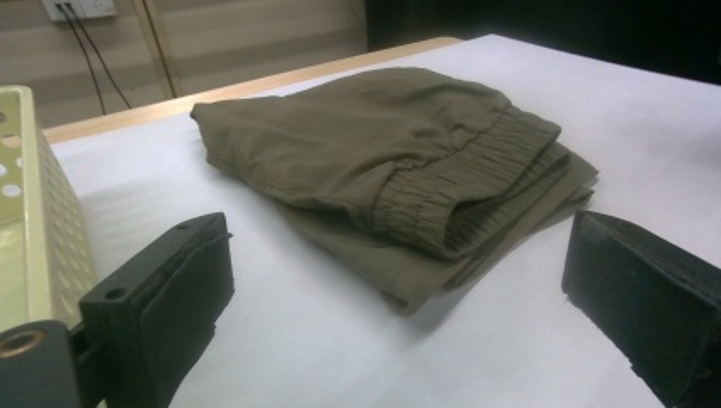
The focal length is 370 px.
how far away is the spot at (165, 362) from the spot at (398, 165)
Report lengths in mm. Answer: 180
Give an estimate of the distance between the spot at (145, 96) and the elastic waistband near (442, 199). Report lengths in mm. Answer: 1411
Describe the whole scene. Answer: A folded olive-green garment with a gathered elastic edge lies on a white-topped table, between two dark gripper fingers. Part of a light green plastic basket with holes is at the left. Behind the table is a beige wall with cables plugged into a socket, and a dark area at the right.
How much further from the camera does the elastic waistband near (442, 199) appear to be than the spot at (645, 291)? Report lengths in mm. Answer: 117
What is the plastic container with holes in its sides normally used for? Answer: It is normally used for holding or carrying things.
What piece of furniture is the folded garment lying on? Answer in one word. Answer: Table
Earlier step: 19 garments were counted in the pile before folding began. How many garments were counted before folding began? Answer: 19 garments
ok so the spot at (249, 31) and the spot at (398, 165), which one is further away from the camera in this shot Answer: spot at (249, 31)
